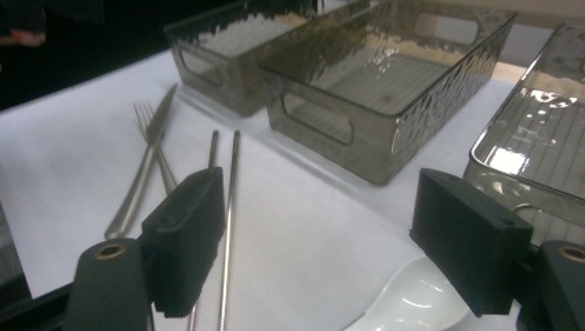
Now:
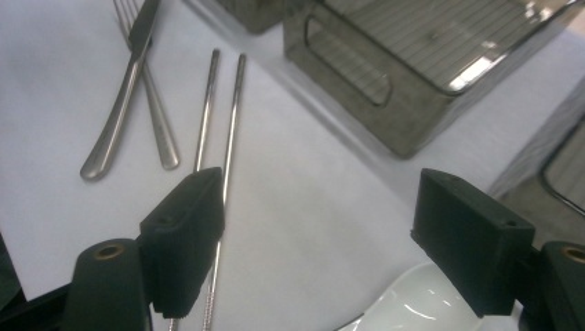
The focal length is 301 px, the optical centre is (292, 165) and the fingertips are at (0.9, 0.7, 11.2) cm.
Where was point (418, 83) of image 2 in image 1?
[368, 115]
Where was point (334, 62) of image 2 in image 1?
[307, 121]
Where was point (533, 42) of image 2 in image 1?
[455, 81]
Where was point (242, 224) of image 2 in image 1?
[246, 258]
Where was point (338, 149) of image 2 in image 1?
[324, 187]
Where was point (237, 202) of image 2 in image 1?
[241, 240]
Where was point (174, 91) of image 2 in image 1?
[182, 165]
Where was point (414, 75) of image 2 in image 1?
[363, 109]
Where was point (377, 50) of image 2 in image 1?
[332, 99]
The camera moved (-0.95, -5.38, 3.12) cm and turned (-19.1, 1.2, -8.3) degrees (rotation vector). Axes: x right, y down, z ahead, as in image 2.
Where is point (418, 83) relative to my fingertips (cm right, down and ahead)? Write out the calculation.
Same point in image 1: (368, 115)
Lens distortion: small
Corrected for the turn = (368, 115) rotated by (19.1, -1.2, 8.3) degrees = (385, 16)
Parallax in y = 16 - 83 = -67 px
Pixels from centre = 16 - 165 = -149 px
Depth = (focal length × move down - pixels from centre × move ahead) / parallax = (301 × (-5.38) - (-149) × 3.12) / (-67) = (-1619.38 - (-464.88)) / (-67) = -1154.5 / (-67) = 17.2 cm
Right of the camera = (x - centre x) × depth / focal length = (418 - 292) × 17.2 / 301 = 7.2 cm
Down from the camera = (y - centre y) × depth / focal length = (83 - 165) × 17.2 / 301 = -4.7 cm
From the fingertips = (right, down, depth) - fingertips = (7.2, -4.7, 17.2) - (0.9, 0.7, 11.2) = (6.3, -5.4, 6.0) cm
Would the fingertips close on that exact spot? no
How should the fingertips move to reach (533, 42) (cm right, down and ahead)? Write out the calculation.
Same point in image 1: (455, 81)
Lens distortion: small
Corrected for the turn = (455, 81) rotated by (19.1, -1.2, 8.3) degrees = (491, -11)
Parallax in y = -11 - 42 = -53 px
Pixels from centre = -11 - 165 = -176 px
Depth = (focal length × move down - pixels from centre × move ahead) / parallax = (301 × (-5.38) - (-176) × 3.12) / (-53) = (-1619.38 - (-549.12)) / (-53) = -1070.26 / (-53) = 20.2 cm
Right of the camera ≈ 16.4 cm
Down from the camera ≈ -8.4 cm
From the fingertips = (right, down, depth) - fingertips = (16.4, -8.4, 20.2) - (0.9, 0.7, 11.2) = (15.5, -9.1, 9.0) cm
Would the fingertips close on that exact spot? no
